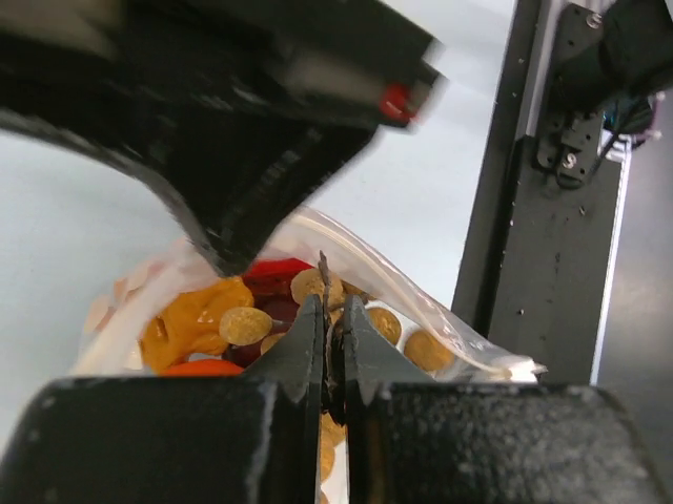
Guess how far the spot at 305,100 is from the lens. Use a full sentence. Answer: From the viewpoint of this photo, the spot at 305,100 is 0.091 metres away.
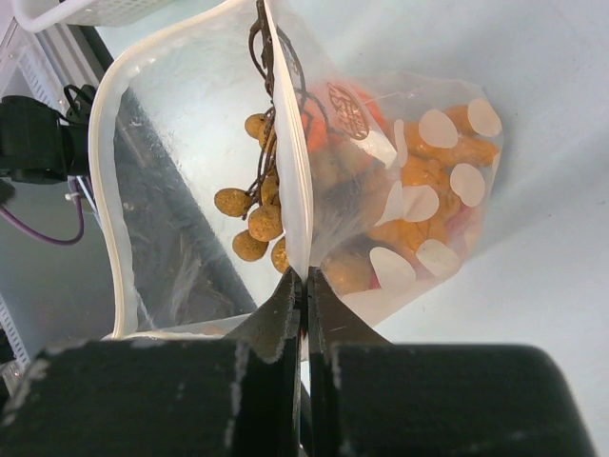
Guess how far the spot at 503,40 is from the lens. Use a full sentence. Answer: From the viewpoint of this photo, the spot at 503,40 is 0.286 metres away.
